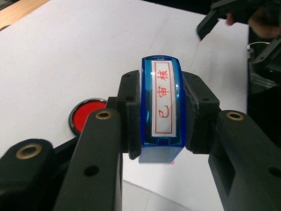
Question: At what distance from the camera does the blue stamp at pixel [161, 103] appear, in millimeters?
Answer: around 90 mm

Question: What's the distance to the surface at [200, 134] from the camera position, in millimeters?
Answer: around 88 mm

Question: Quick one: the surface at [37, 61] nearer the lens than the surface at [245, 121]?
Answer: no

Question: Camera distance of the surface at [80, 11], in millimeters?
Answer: around 468 mm

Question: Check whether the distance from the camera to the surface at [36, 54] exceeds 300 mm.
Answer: yes

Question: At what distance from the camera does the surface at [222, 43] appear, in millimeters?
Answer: around 422 mm

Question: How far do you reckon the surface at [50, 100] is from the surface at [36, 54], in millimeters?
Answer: around 122 mm

